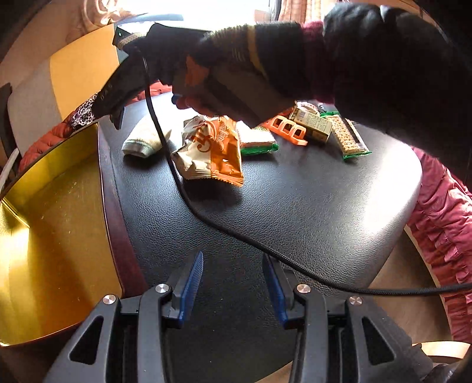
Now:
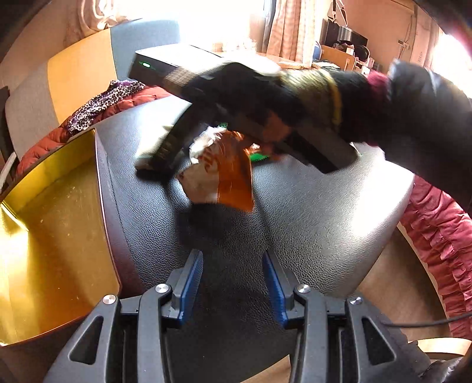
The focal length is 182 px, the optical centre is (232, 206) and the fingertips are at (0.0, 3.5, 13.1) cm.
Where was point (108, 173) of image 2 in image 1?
[111, 168]
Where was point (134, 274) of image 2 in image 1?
[138, 274]
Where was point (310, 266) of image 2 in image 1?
[322, 268]
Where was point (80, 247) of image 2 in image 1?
[82, 244]
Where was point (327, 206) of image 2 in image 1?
[338, 206]
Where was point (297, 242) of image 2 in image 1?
[309, 242]
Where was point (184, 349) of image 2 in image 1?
[187, 351]
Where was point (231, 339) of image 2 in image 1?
[235, 340]
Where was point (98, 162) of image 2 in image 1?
[101, 156]
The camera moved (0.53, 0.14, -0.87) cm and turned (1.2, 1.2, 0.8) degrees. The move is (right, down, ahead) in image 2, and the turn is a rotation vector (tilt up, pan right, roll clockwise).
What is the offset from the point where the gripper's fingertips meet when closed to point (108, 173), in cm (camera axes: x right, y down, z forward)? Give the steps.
In image 1: (111, 168)
Lens distortion: too large to triangulate
Depth ≈ 21.2 cm
Right of the camera ≈ -17.6 cm
Down from the camera ≈ -4.6 cm
Offset = (right, down, depth) - fingertips = (-17.6, -4.6, 21.2) - (0.0, 3.5, 13.1) = (-17.6, -8.1, 8.1) cm
Would closing now pinch that exact spot? no
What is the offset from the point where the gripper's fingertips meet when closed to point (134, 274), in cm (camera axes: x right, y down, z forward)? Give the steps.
In image 1: (138, 274)
Lens distortion: too large to triangulate
Depth ≈ 13.5 cm
Right of the camera ≈ -8.5 cm
Down from the camera ≈ 6.0 cm
Offset = (right, down, depth) - fingertips = (-8.5, 6.0, 13.5) - (0.0, 3.5, 13.1) = (-8.5, 2.5, 0.4) cm
Would closing now pinch that exact spot? no
